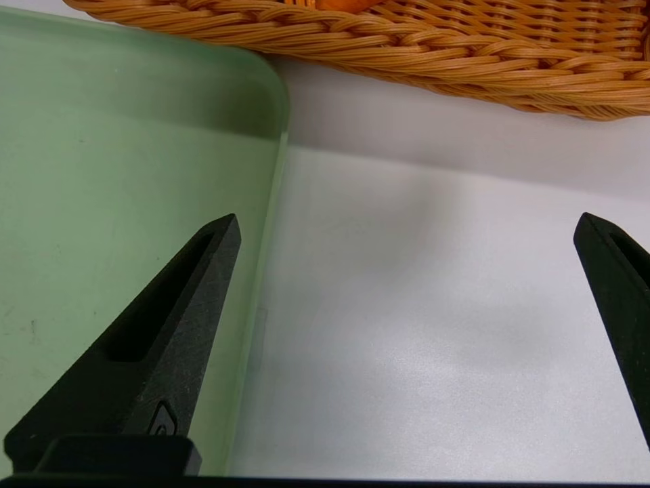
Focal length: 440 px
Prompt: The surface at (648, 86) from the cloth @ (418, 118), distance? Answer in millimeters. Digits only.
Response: no cloth visible

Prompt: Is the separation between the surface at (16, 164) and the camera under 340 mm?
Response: yes

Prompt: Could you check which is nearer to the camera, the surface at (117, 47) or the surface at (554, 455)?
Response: surface at (554, 455)

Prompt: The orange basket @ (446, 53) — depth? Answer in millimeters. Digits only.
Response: 142

